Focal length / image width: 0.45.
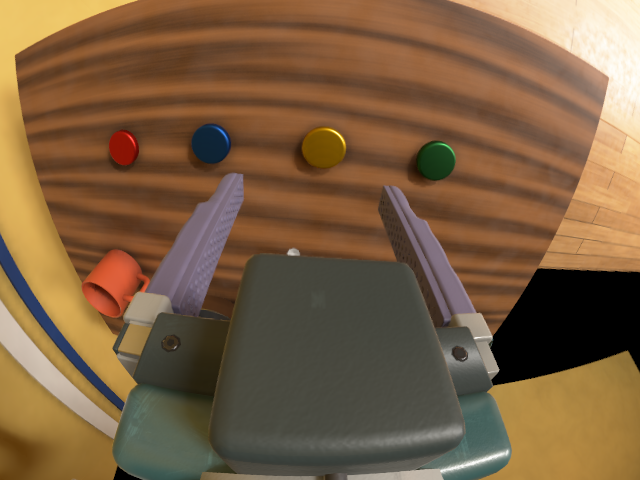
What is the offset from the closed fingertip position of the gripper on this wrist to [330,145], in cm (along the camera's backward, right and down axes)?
(-15.3, 1.6, -8.0)

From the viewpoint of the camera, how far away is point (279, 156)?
33.8cm

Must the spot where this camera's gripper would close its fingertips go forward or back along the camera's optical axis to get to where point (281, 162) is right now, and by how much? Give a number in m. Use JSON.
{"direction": "forward", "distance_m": 0.177}

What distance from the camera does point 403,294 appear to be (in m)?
0.04

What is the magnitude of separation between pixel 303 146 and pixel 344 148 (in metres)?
0.05

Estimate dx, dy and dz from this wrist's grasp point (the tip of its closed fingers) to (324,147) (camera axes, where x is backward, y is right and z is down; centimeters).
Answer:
(-15.5, 1.0, -7.8)

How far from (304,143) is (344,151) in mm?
47

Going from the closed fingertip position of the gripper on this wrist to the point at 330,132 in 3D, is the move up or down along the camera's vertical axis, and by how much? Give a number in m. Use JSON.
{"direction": "up", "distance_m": 0.093}

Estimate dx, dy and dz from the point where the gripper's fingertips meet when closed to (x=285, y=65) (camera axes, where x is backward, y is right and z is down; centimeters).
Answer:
(-10.8, -3.3, -16.3)

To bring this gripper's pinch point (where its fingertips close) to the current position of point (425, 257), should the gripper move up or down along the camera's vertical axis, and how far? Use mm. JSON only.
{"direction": "down", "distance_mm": 35}

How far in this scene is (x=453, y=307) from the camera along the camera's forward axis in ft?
0.28

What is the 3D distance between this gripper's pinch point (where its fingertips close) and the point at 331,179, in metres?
0.20

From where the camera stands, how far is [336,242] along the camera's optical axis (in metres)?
0.41

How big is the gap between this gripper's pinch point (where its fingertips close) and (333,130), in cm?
17.4

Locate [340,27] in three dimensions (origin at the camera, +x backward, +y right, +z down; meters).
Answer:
(-0.248, 0.022, -0.225)

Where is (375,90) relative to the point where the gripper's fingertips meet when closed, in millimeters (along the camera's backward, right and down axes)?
(-122, 66, -138)

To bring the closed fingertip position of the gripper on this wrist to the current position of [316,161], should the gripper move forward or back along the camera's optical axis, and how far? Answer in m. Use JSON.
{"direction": "forward", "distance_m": 0.165}

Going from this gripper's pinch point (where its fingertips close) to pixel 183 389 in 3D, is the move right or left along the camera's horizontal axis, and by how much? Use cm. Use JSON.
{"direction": "left", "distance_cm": 2.3}

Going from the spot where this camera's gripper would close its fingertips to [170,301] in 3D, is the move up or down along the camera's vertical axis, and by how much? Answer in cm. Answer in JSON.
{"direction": "down", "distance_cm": 4.7}

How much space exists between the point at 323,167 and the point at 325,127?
4.9cm
